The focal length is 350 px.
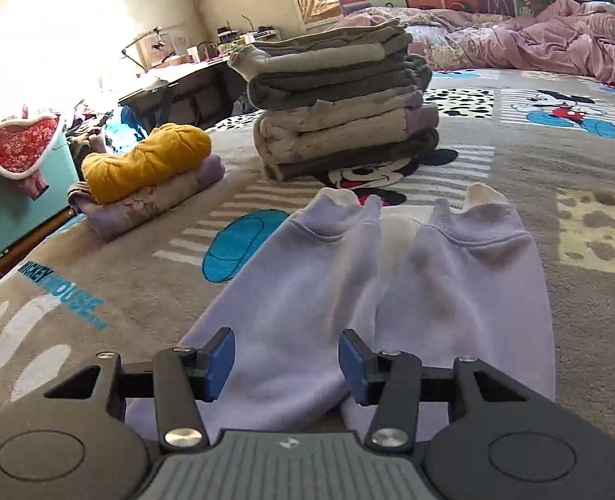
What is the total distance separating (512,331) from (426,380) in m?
0.119

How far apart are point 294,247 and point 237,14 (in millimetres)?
2095

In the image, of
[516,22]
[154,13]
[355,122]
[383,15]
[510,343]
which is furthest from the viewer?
[154,13]

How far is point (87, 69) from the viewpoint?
1.320 m

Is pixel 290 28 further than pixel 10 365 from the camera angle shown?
Yes

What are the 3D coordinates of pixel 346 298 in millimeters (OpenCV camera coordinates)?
(24, 30, 215)

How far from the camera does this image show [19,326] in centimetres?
29.8

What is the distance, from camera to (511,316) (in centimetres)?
17.4

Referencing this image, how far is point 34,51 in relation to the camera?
3.495 ft

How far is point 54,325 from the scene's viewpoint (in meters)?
0.288

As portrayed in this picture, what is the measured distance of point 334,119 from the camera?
42.1cm

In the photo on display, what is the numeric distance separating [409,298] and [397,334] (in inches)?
1.11

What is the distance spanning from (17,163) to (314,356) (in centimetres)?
111.6

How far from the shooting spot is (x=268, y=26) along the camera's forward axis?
1.708 m

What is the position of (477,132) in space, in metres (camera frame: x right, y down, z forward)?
(0.261, -0.177, 0.469)

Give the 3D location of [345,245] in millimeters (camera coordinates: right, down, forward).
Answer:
(28, -3, 255)

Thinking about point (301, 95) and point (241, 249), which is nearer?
point (241, 249)

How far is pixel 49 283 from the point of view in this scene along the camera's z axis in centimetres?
36.6

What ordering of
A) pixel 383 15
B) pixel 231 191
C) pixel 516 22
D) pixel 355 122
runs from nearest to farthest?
pixel 355 122 < pixel 231 191 < pixel 516 22 < pixel 383 15

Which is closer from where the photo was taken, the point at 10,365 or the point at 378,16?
the point at 10,365

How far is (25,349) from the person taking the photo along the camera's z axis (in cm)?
26.3

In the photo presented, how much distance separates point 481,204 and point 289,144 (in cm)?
26.1

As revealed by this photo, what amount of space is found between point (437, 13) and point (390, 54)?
1193mm
